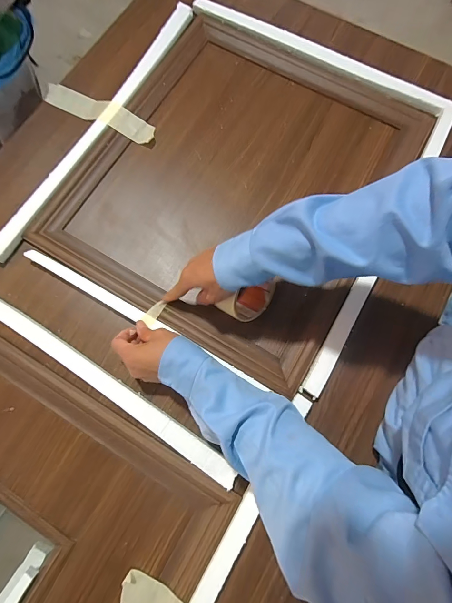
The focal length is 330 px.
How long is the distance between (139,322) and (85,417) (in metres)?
0.16

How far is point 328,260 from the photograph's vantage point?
14.01 inches

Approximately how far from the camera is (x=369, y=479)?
1.107 feet

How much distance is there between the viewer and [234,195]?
596 mm

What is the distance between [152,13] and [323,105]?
0.43 m

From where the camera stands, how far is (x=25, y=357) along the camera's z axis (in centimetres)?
50.8

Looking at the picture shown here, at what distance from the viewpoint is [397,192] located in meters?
0.33

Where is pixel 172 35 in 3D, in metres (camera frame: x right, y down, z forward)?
(-0.109, -0.544, 0.654)

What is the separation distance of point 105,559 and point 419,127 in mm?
880

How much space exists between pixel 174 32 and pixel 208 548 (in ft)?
2.99

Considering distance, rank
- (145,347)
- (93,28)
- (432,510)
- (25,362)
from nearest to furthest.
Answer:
(432,510)
(145,347)
(25,362)
(93,28)

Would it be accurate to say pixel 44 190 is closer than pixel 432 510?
No

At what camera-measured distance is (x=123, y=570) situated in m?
0.45

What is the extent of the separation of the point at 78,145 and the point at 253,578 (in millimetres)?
746

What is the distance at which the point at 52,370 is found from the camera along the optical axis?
0.51 m

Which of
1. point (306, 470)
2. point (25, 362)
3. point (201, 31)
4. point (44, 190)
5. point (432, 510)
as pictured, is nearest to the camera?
point (432, 510)

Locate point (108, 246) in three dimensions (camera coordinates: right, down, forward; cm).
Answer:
(-20.2, -9.5, 55.4)

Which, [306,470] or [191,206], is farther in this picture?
[191,206]

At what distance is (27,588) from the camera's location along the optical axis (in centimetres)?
44.0

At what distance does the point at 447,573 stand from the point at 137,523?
0.38m

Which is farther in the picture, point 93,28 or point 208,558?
point 93,28

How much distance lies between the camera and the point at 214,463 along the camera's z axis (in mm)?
477

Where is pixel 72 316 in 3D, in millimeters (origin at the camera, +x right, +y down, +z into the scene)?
(-256, 23, 537)
